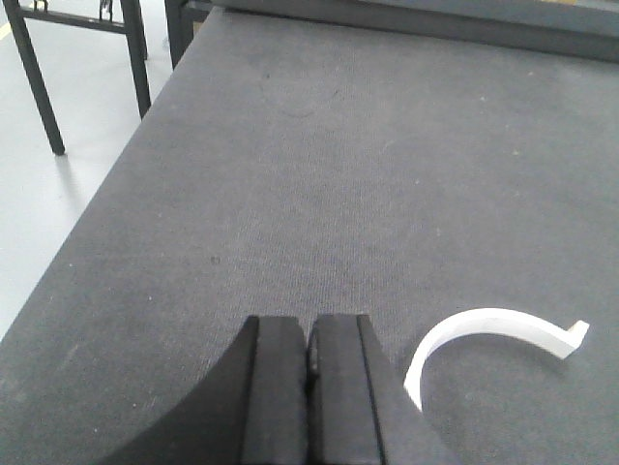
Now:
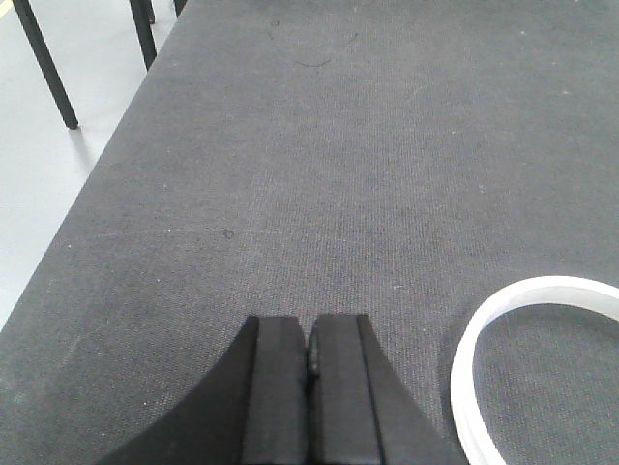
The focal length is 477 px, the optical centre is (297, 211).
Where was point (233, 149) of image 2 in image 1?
[222, 186]
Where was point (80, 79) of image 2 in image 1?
[70, 109]
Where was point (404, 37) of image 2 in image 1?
[379, 96]
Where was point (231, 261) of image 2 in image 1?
[216, 284]
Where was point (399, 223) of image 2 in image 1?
[366, 258]
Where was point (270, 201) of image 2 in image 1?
[253, 233]
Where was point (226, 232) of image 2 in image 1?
[213, 258]
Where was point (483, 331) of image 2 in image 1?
[431, 354]
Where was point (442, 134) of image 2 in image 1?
[407, 183]
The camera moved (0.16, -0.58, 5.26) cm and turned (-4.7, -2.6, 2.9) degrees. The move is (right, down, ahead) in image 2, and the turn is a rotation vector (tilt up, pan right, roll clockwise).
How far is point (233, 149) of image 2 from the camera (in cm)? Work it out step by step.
Same point in image 1: (222, 186)
Lens distortion: small
Corrected for the turn = (222, 186) rotated by (4.7, 2.6, -2.9) degrees = (241, 150)
Disparity in x = 241 - 233 = 8 px, too small to triangulate
Estimated depth ≈ 44.2 cm
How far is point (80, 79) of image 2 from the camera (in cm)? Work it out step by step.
Same point in image 1: (70, 109)
Lens distortion: small
Corrected for the turn = (70, 109) rotated by (4.7, 2.6, -2.9) degrees = (86, 81)
Disparity in x = 86 - 80 = 6 px, too small to triangulate
Estimated depth ≈ 219.8 cm
